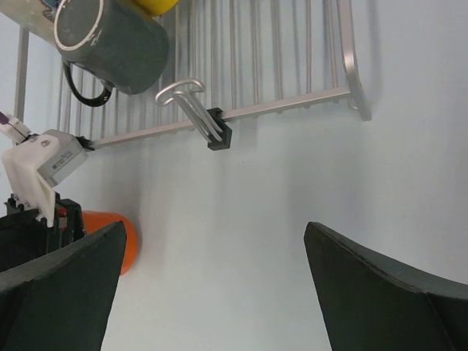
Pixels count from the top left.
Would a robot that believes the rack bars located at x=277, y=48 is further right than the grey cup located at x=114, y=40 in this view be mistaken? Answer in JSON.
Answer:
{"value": "no"}
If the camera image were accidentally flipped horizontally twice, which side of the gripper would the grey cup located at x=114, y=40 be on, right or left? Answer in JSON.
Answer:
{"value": "left"}
